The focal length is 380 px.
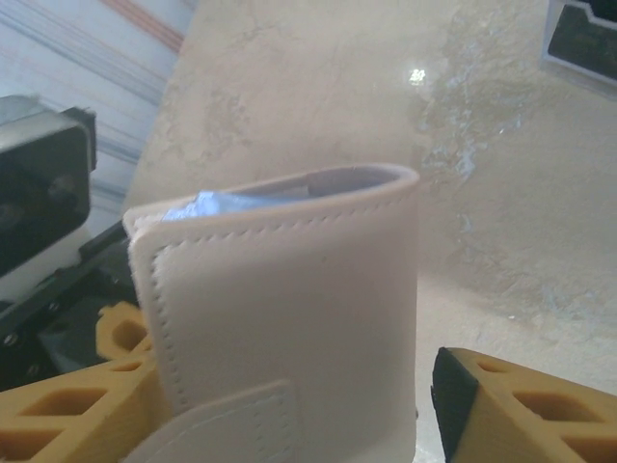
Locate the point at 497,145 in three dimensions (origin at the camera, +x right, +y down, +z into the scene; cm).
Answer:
(13.4, -5.9, 26.4)

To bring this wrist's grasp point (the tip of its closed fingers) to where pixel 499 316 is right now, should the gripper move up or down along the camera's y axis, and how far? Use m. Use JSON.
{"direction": "down", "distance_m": 0.021}

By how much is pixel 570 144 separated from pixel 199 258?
0.847 feet

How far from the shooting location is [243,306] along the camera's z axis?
0.224 ft

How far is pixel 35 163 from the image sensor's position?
11.2cm

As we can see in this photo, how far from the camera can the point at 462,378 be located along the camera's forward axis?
0.08 m

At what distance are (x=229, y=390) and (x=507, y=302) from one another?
0.22 meters

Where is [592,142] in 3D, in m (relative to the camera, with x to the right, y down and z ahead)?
(0.174, -0.053, 0.228)

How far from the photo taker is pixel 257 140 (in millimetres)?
441

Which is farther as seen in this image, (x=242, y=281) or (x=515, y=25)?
(x=515, y=25)

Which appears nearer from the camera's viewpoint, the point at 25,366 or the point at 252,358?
the point at 252,358

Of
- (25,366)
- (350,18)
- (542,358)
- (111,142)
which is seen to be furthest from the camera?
(111,142)

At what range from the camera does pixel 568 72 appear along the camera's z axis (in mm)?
246

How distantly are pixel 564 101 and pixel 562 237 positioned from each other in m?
0.09

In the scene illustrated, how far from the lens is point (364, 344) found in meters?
0.08

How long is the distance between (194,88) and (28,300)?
0.51m

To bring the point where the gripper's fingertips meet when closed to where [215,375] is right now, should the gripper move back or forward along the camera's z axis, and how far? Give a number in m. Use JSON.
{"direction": "back", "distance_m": 0.023}

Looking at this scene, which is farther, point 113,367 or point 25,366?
point 25,366

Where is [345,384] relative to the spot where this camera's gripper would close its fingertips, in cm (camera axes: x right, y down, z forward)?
(0.8, 0.0, -1.1)

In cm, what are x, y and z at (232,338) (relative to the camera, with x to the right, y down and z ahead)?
(-1.4, 2.0, 7.0)

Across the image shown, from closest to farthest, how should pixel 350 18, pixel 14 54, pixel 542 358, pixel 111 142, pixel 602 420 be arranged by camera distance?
1. pixel 602 420
2. pixel 542 358
3. pixel 350 18
4. pixel 14 54
5. pixel 111 142

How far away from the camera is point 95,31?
23.64 inches

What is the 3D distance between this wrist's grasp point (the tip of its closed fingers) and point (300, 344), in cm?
2.1

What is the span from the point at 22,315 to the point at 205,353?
92 millimetres

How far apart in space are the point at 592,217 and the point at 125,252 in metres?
0.25

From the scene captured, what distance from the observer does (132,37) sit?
2.093ft

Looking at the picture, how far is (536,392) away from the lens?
0.233 feet
